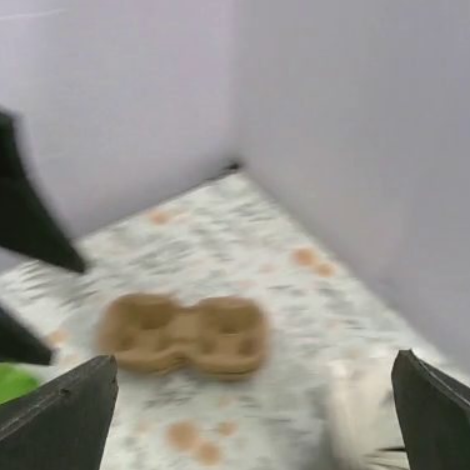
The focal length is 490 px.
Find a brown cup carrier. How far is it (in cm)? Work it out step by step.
Pixel: (154, 335)
Edges: (97, 334), (266, 339)
Apparent span = √((266 - 97)² + (339 - 334)²) = 169 px
True span ≈ 21.2 cm
Depth = focal length · true span / apparent span = 490 · 21.2 / 169 = 61.5 cm
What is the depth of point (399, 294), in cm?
77.1
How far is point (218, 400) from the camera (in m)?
0.65
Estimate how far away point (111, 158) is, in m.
0.80
